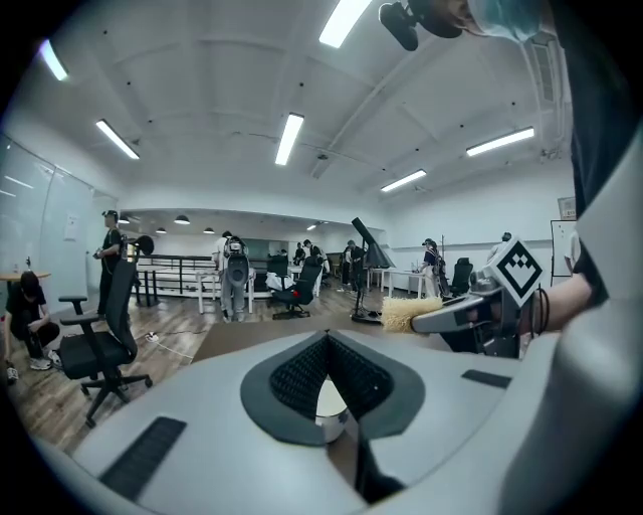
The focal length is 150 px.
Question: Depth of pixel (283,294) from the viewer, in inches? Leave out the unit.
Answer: 95.1

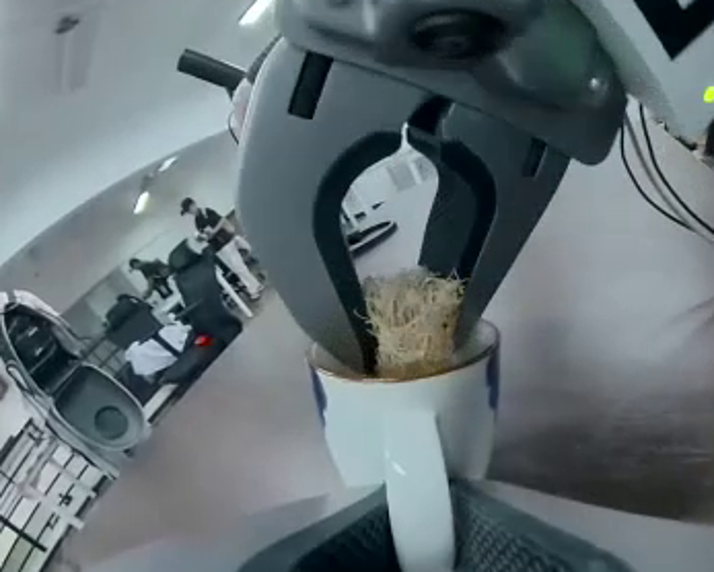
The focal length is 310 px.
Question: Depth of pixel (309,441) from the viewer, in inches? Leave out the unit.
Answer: 10.0

